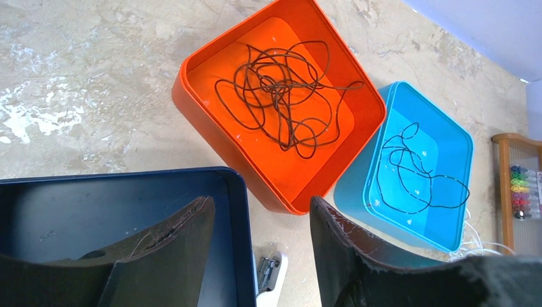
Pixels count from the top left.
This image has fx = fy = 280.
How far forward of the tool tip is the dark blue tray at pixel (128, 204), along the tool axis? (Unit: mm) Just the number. 53
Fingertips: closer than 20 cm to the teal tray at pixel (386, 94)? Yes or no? No
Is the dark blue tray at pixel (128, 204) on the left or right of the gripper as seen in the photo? left
